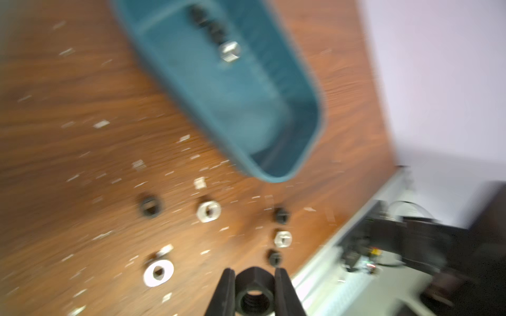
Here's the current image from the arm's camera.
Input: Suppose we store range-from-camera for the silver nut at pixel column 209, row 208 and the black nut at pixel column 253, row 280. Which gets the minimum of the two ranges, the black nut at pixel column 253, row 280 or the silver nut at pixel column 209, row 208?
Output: the black nut
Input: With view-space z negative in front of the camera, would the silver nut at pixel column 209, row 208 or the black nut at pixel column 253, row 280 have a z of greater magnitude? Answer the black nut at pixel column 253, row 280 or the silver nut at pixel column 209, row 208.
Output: the silver nut
